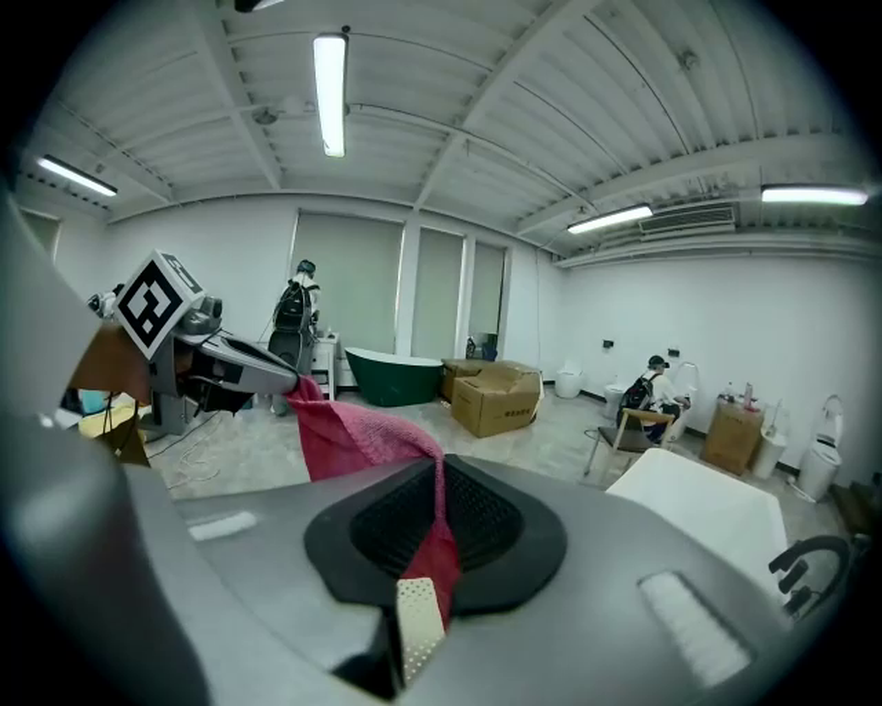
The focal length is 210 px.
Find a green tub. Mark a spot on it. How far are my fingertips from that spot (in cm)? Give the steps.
Where the fingertips would meet: pixel (425, 450), depth ≈ 10.7 cm
Green tub: pixel (392, 372), depth ≈ 241.2 cm
Ahead = object depth - fingertip depth = 241.2 - 10.7 = 230.5 cm
Right of the fingertips ≈ -53.6 cm
Down from the fingertips ≈ 19.2 cm
Total distance = sqrt(ahead^2 + right^2 + down^2) = sqrt(230.5^2 + (-53.6)^2 + 19.2^2) = 237.4 cm
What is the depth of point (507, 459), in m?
1.64
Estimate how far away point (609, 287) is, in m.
3.21
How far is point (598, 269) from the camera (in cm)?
339.3
